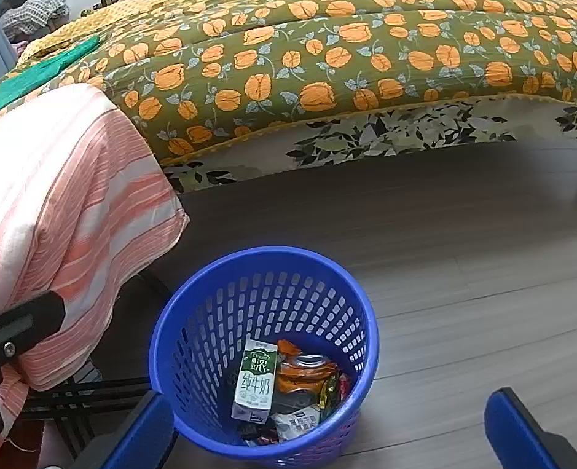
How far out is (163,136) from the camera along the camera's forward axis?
576 millimetres

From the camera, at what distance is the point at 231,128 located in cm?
57.2

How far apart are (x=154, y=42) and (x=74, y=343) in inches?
19.95

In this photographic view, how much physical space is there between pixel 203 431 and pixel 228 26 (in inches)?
23.81

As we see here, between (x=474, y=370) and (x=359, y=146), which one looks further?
(x=359, y=146)

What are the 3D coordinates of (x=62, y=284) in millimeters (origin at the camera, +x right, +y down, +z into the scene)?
(-221, 40, 320)

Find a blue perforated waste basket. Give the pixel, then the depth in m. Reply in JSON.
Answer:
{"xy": [204, 292], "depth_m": 0.473}

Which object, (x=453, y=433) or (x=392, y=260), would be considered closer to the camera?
(x=453, y=433)

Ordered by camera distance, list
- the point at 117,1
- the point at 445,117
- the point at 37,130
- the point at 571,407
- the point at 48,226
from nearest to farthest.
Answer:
the point at 48,226
the point at 37,130
the point at 571,407
the point at 445,117
the point at 117,1

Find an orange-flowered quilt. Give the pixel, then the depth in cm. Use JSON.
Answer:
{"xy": [356, 40], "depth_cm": 53.1}

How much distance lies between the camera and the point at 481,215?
31.10 inches

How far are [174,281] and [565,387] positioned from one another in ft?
2.67

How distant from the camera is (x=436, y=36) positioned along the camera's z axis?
51.9 cm

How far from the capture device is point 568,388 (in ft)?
1.57

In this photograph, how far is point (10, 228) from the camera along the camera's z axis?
244 millimetres

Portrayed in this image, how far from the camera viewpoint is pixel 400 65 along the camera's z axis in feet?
1.70

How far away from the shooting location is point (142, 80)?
56.0 cm

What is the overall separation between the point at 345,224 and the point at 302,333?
0.34 metres

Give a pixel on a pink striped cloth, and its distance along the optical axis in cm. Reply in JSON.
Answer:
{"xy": [69, 194], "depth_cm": 30.0}

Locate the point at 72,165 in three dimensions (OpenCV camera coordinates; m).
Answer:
(-0.201, -0.071, 0.308)
